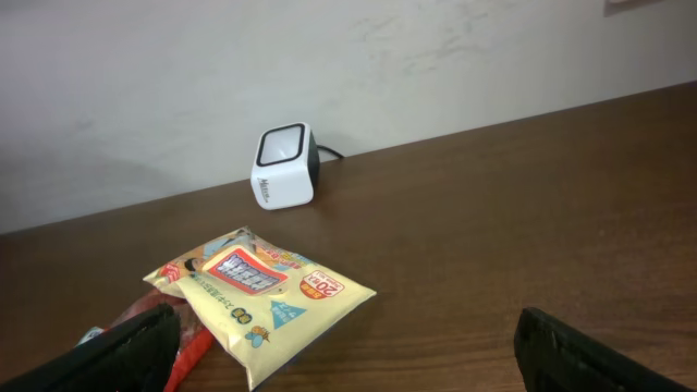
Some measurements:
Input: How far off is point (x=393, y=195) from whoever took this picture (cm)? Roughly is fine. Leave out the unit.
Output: 48
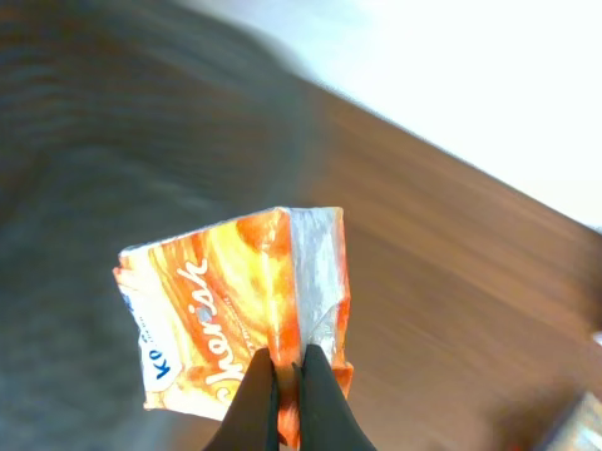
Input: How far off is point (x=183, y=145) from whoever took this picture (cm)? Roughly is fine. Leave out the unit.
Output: 50
